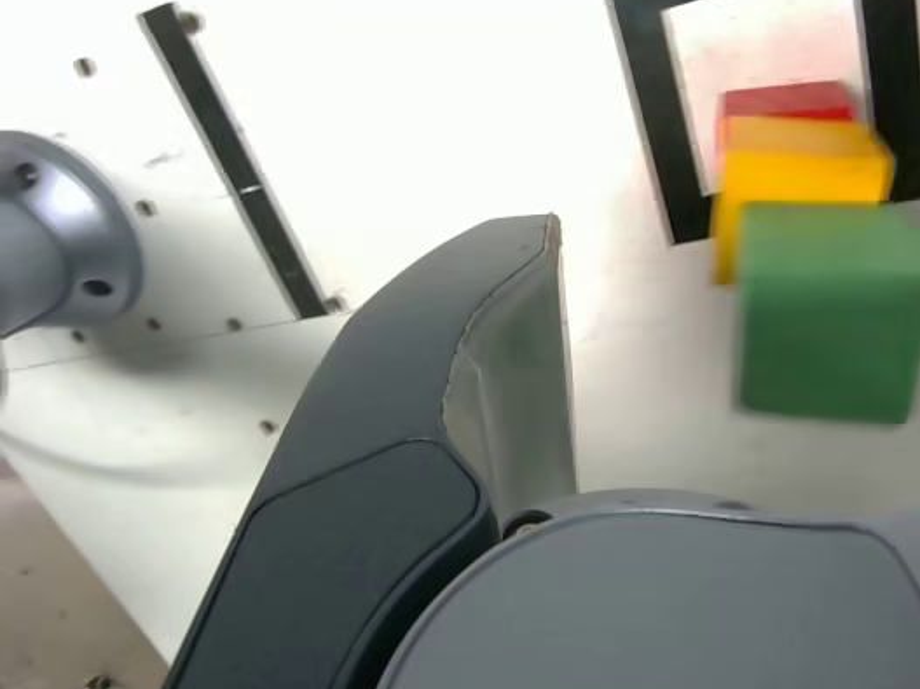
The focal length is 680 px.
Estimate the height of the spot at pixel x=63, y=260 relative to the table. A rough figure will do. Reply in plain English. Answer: Its height is 1 inch.
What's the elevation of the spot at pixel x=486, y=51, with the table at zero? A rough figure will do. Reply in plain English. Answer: Its height is 0 inches.
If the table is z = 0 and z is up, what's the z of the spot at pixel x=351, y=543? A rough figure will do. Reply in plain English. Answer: Its height is 8 inches.
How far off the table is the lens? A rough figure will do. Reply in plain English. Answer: The camera is at 10 inches.
